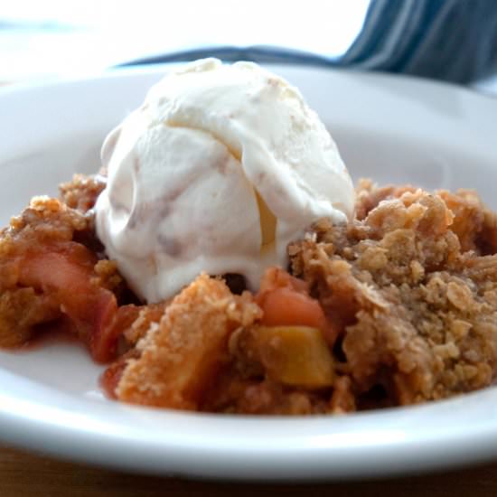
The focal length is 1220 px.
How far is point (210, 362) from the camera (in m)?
0.264
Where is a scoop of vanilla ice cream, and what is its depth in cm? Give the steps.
Position in the image: (215, 178)
Edge pixels: (103, 243), (318, 118)
Span in pixels = √((318 - 103)² + (243 - 118)²) = 249 px
Actual span ≈ 6.1 cm
Depth = focal length × actual span / span in pixels = 1220 × 6.1 / 249 = 29.9 cm
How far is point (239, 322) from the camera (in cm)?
26.5
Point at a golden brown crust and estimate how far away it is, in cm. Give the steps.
Position in the image: (186, 347)
Edge pixels: (137, 403), (229, 291)
Span in pixels = √((229 - 137)² + (403 - 291)²) = 145 px
Actual span ≈ 3.1 cm
Depth = focal length × actual span / span in pixels = 1220 × 3.1 / 145 = 26.1 cm
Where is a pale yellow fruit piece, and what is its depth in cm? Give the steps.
Position in the image: (295, 355)
Edge pixels: (251, 332), (333, 376)
Span in pixels = √((333 - 251)² + (376 - 332)²) = 93 px
Actual span ≈ 2.0 cm
Depth = focal length × actual span / span in pixels = 1220 × 2.0 / 93 = 26.2 cm
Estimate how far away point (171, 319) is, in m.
0.264
